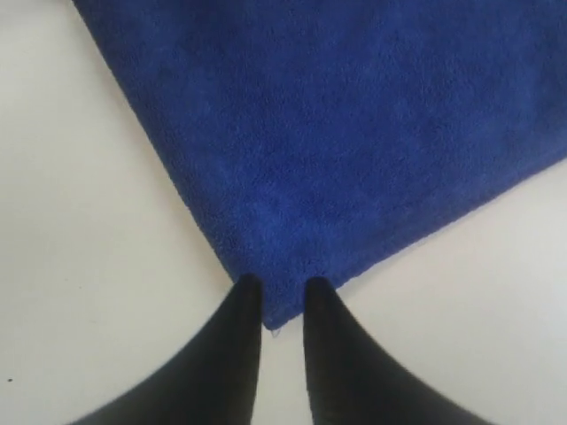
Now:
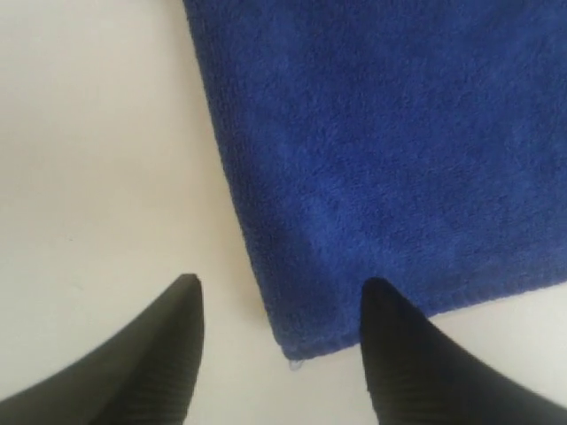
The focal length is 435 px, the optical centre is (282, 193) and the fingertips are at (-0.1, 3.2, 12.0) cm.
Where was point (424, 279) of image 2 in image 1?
[360, 240]
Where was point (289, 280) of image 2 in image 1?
[252, 268]
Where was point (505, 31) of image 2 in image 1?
[365, 36]
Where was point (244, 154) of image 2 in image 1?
[193, 183]
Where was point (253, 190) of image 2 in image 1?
[207, 208]
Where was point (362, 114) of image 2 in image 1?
[277, 129]
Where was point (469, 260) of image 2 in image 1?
[391, 216]
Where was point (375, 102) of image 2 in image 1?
[283, 117]
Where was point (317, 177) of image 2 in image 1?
[256, 185]
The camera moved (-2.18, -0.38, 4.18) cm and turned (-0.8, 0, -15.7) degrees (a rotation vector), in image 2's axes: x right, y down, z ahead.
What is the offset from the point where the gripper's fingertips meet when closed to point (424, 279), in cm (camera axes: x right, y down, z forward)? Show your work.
Match in image 1: (360, 240)
Lens distortion: small
Without the rotation = (360, 240) rotated by (0.8, 0, 15.7) degrees = (345, 253)
Shift in x = 345 - 424 = -79 px
Pixels from centre = 345 - 282 = 63 px
Depth = (focal length * move right - pixels from centre * move ahead) / shift = (435 * (-2.18) - 63 * 4.18) / (-79) = (-948.3 - 263.34) / (-79) = -1211.64 / (-79) = 15.3 cm
Right of the camera = (x - centre x) * depth / focal length = (424 - 282) * 15.3 / 435 = 5.0 cm
Down from the camera = (y - centre y) * depth / focal length = (279 - 193) * 15.3 / 435 = 3.0 cm
From the fingertips = (right, down, depth) - fingertips = (5.0, 3.0, 15.3) - (-0.1, 3.2, 12.0) = (5.1, -0.2, 3.3) cm
Between the fingers? no
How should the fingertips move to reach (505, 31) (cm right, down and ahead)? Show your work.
Match in image 1: (365, 36)
Lens distortion: small
Without the rotation = (365, 36) rotated by (0.8, 0, 15.7) degrees = (406, 58)
Shift in x = 406 - 505 = -99 px
Pixels from centre = 406 - 282 = 124 px
Depth = (focal length * move right - pixels from centre * move ahead) / shift = (435 * (-2.18) - 124 * 4.18) / (-99) = (-948.3 - 518.32) / (-99) = -1466.62 / (-99) = 14.8 cm
Right of the camera = (x - centre x) * depth / focal length = (505 - 282) * 14.8 / 435 = 7.6 cm
Down from the camera = (y - centre y) * depth / focal length = (31 - 193) * 14.8 / 435 = -5.5 cm
From the fingertips = (right, down, depth) - fingertips = (7.6, -5.5, 14.8) - (-0.1, 3.2, 12.0) = (7.7, -8.7, 2.8) cm
Between the fingers? no
